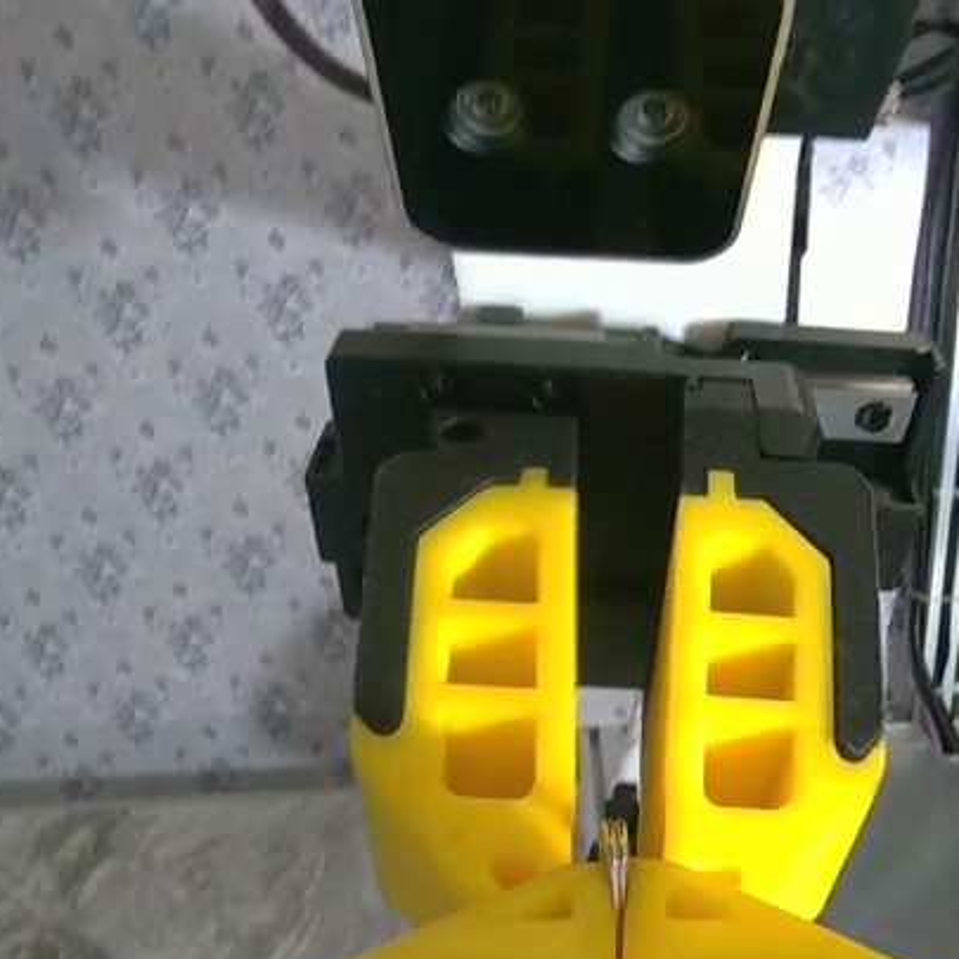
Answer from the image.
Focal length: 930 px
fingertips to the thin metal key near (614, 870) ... 0.4 in
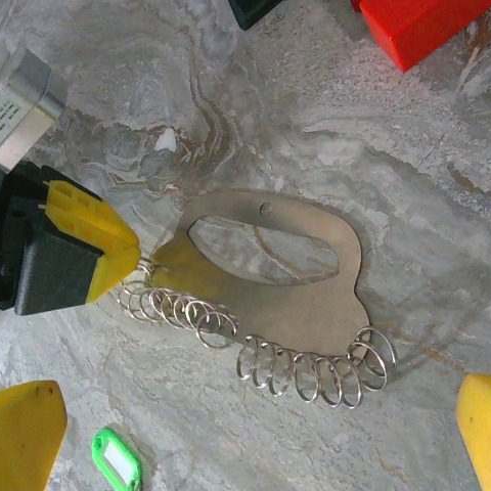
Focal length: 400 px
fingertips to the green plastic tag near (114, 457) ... 7.9 in
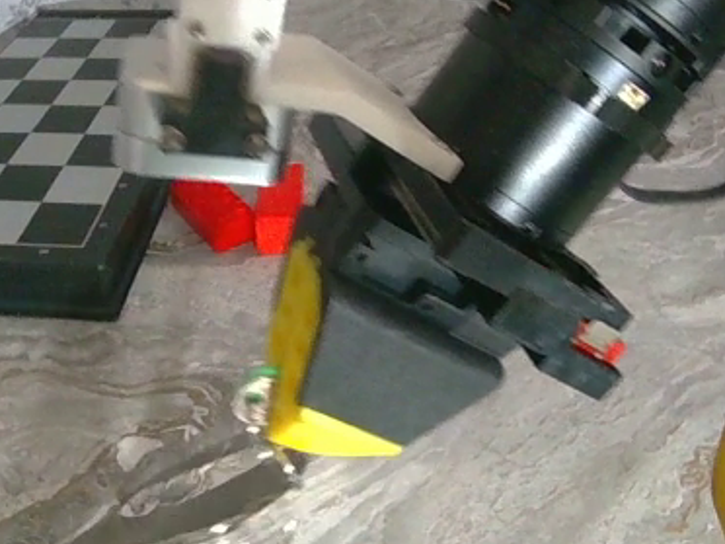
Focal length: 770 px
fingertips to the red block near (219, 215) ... 15.6 in
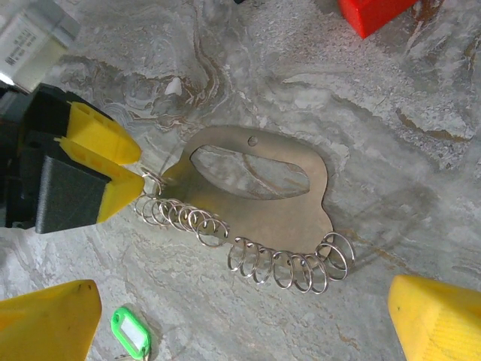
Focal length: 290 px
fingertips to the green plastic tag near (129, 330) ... 7.4 in
